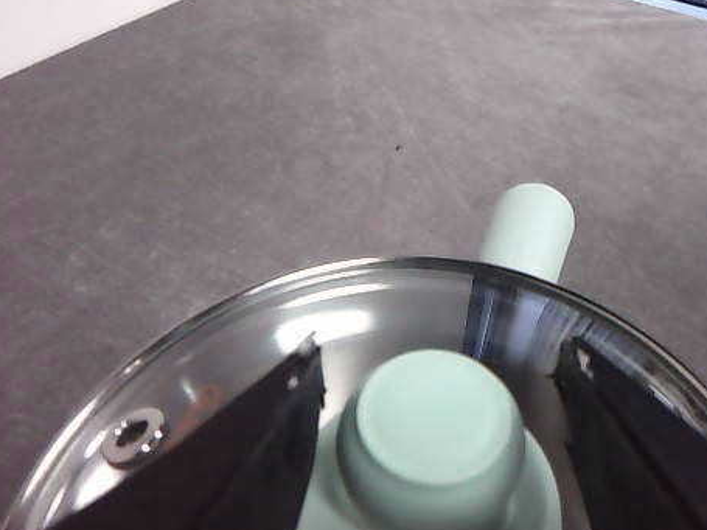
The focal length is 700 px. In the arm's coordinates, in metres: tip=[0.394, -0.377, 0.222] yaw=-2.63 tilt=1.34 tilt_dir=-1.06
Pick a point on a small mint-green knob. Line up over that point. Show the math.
Small mint-green knob: pixel (435, 434)
Where the gripper would land: (449, 363)
Offset right in the image ≈ -0.002 m
Offset up in the image ≈ -0.014 m
Image right, in the arm's axes = (cos(yaw), sin(yaw)) = (cos(-2.63), sin(-2.63)) = (-0.872, -0.490)
Image up, in the arm's axes = (-sin(yaw), cos(yaw)) = (0.490, -0.872)
Move = offset right × image right + offset up × image up = -0.002 × (-0.872, -0.490) + (-0.014) × (0.490, -0.872) = (-0.005, 0.013) m
Target = tip + move = (0.394, -0.377) + (-0.005, 0.013) = (0.389, -0.364) m
Distance to move = √((-0.005)² + 0.013²) = 0.014 m
Lined up already (within 0.02 m)? 0.014 < 0.02, so yes
